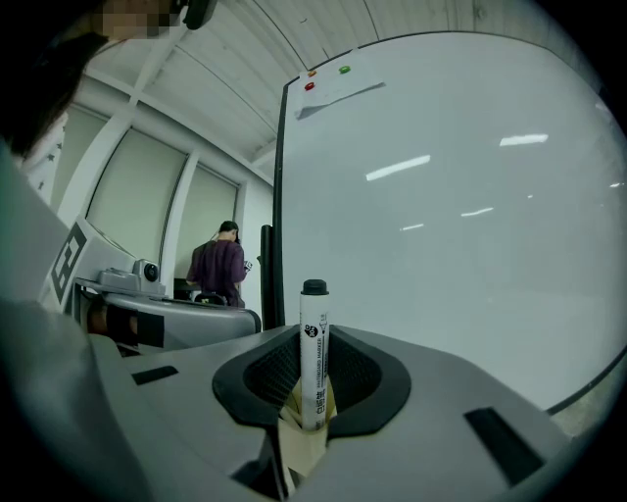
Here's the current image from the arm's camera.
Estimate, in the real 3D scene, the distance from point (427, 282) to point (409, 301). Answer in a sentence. distance from point (427, 282) to point (409, 301) is roughly 2.8cm
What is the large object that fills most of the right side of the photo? It is a whiteboard.
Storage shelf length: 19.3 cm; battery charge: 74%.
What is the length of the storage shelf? The storage shelf is 19.3 cm long.
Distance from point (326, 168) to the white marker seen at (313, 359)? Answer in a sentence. The estimated distance from point (326, 168) to the white marker seen at (313, 359) is 23.4cm.
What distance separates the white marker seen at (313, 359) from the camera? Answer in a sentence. In camera coordinates, the white marker seen at (313, 359) has a depth of 8.2cm.
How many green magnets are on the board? There is one green magnet on the board.
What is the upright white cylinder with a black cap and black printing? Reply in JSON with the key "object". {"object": "marker pen"}
